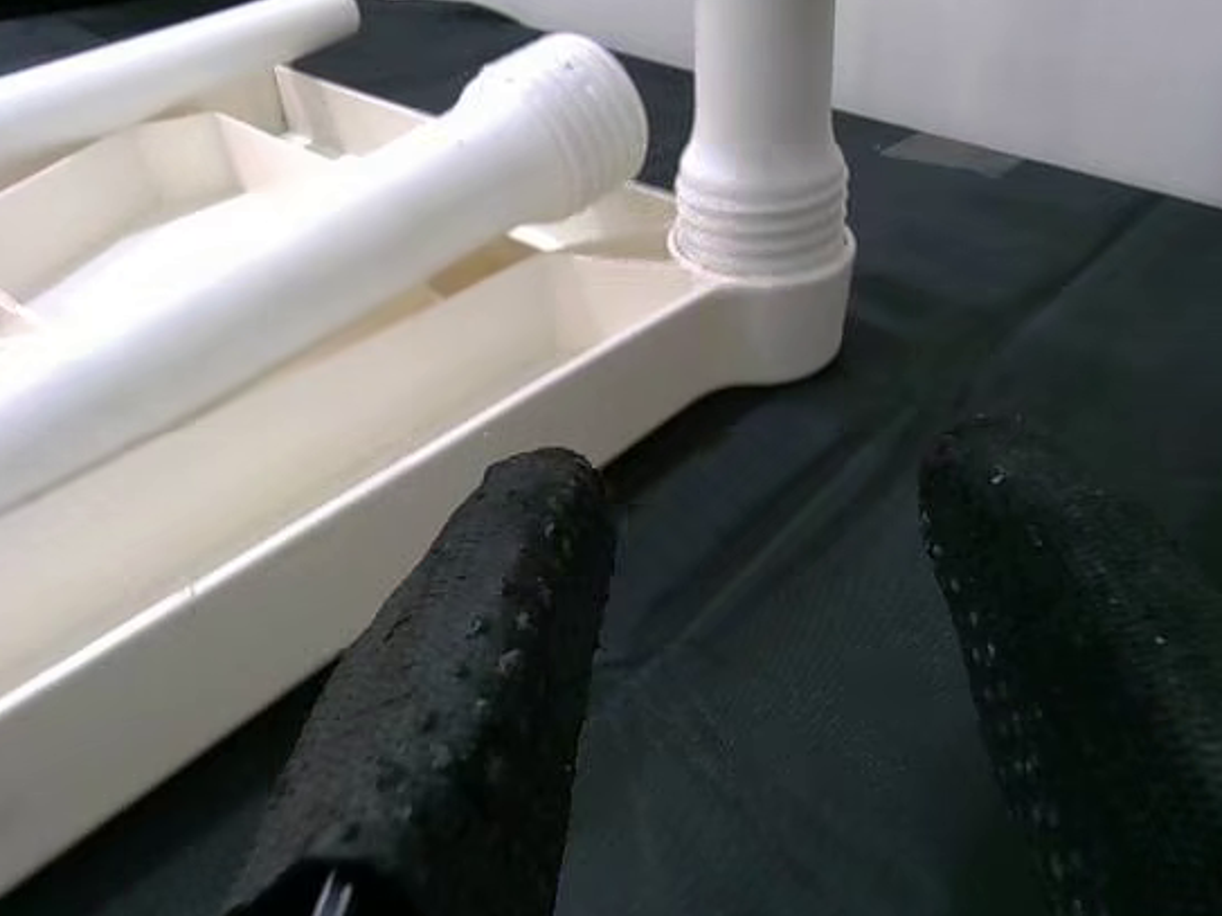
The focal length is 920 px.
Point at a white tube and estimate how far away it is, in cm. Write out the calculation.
Location: (66, 102)
Edges: (144, 36), (173, 107)
Apparent size = sqrt((173 - 144)**2 + (107 - 36)**2) = 77 px
True size ~ 3.2 cm
Distance from the camera = focal length * true size / apparent size = 920 * 3.2 / 77 = 38.2 cm
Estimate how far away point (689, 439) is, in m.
0.288
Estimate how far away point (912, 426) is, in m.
0.298
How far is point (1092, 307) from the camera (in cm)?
35.8
